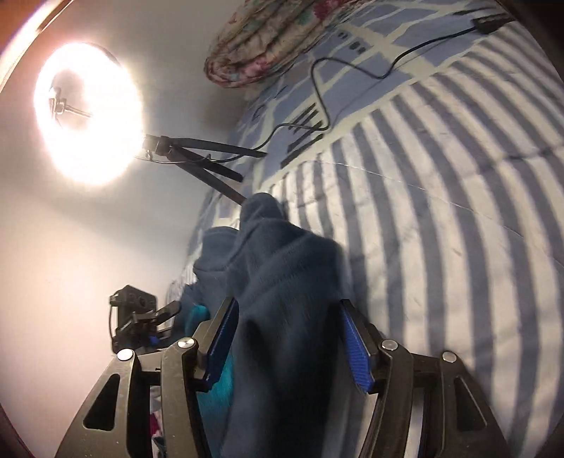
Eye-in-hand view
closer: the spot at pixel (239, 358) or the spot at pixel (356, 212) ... the spot at pixel (239, 358)
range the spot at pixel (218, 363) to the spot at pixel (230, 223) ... 0.29 meters
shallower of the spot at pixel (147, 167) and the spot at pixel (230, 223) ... the spot at pixel (230, 223)
